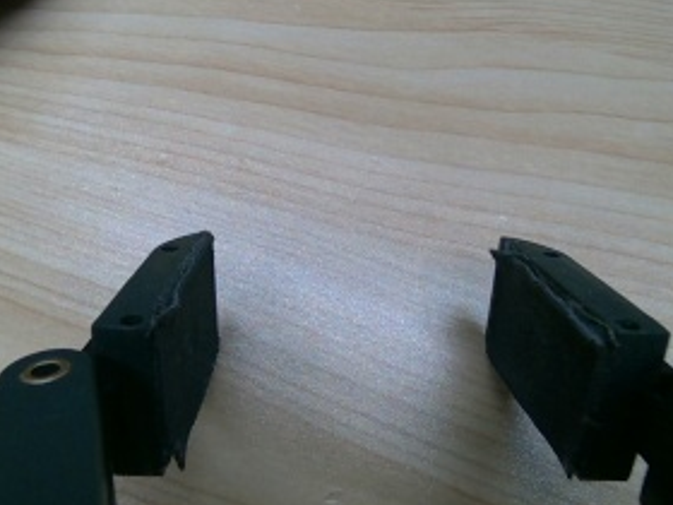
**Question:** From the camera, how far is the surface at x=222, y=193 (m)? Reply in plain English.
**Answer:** The surface at x=222, y=193 sits about 0.124 m away.

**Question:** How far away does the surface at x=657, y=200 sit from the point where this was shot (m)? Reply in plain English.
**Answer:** The depth is 0.130 m.

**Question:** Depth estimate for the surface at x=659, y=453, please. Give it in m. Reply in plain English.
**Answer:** Its depth is about 0.067 m.

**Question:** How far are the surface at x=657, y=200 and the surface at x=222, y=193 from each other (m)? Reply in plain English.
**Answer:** They're about 0.105 m apart.

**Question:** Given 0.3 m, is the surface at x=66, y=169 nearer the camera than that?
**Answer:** yep

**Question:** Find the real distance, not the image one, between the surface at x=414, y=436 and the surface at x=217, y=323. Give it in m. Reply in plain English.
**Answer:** My estimate is 0.043 m.

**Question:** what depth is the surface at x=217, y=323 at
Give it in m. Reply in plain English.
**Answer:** About 0.102 m.

